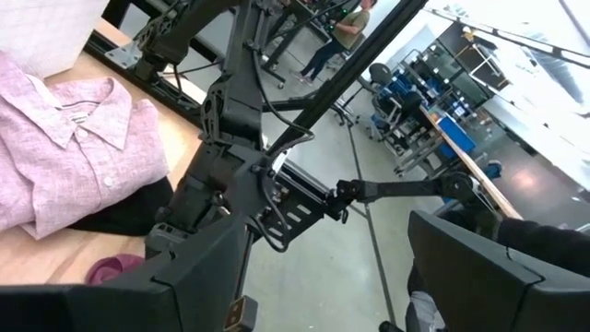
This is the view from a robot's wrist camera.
Best lateral move for the gripper to line up with the black cloth located at <123, 219>: left.
In image terms, the vertical direction the pink shirt located at <85, 148> must move to reach the black cloth located at <123, 219> is down.
Side of the gripper the pink shirt located at <85, 148> is on (as seen in the image): left
